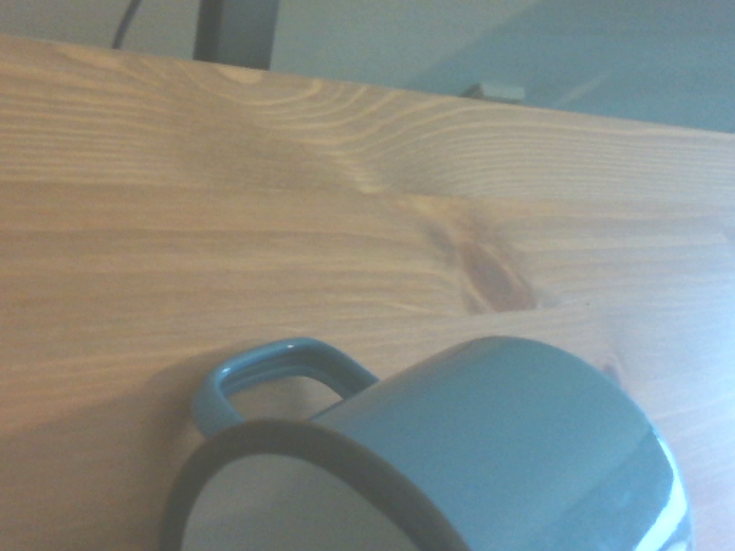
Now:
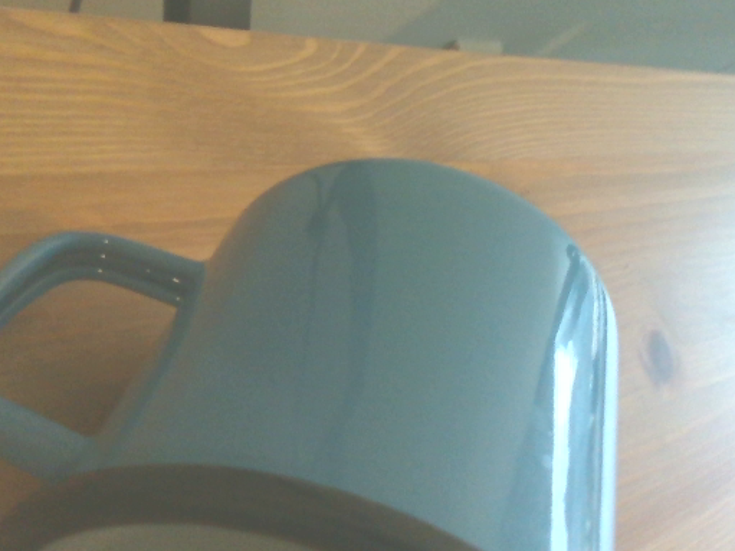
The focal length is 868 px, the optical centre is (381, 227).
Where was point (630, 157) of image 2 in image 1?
[606, 203]
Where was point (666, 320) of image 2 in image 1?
[622, 355]
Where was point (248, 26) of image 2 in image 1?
[267, 64]
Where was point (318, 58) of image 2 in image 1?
[320, 96]
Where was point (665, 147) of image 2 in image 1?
[642, 196]
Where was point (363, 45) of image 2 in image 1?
[363, 87]
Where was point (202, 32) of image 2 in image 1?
[218, 68]
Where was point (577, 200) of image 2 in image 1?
[549, 239]
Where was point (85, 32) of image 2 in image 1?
[117, 64]
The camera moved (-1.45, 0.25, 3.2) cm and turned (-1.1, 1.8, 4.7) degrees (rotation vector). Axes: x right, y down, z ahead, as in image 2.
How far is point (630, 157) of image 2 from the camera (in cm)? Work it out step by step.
Same point in image 1: (606, 203)
Lens distortion: small
Without the rotation = (606, 203) rotated by (1.1, -1.8, -4.7) degrees = (574, 169)
Parallax in x = 574 − 630 = -56 px
Pixels from centre = 574 − 381 = 193 px
Depth = (focal length × move right − pixels from centre × move ahead) ÷ parallax = (868 × (-1.45) − 193 × 3.2) ÷ (-56) = (-1258.6 − 617.6) ÷ (-56) = -1876.2 ÷ (-56) = 33.5 cm
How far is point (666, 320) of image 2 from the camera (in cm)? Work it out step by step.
Same point in image 1: (622, 355)
Lens distortion: small
Without the rotation = (622, 355) rotated by (1.1, -1.8, -4.7) degrees = (601, 318)
Parallax in x = 601 − 666 = -65 px
Pixels from centre = 601 − 381 = 220 px
Depth = (focal length × move right − pixels from centre × move ahead) ÷ parallax = (868 × (-1.45) − 220 × 3.2) ÷ (-65) = (-1258.6 − 704) ÷ (-65) = -1962.6 ÷ (-65) = 30.2 cm
